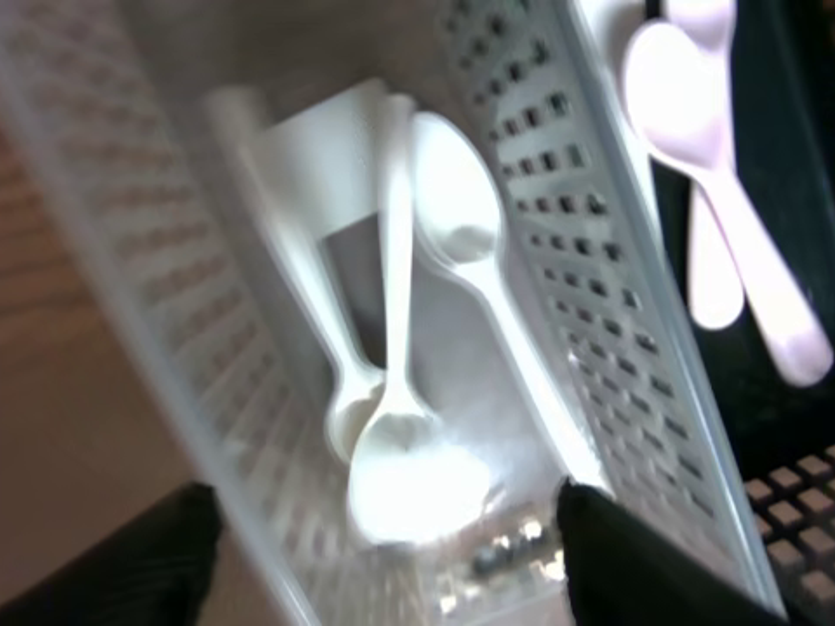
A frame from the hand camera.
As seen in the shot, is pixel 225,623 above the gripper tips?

no

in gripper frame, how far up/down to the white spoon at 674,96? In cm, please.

up 5.4

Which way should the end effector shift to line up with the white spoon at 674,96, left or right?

right

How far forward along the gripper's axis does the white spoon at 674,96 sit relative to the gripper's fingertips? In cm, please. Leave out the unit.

14.2

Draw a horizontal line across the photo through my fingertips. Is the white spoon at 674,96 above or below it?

above

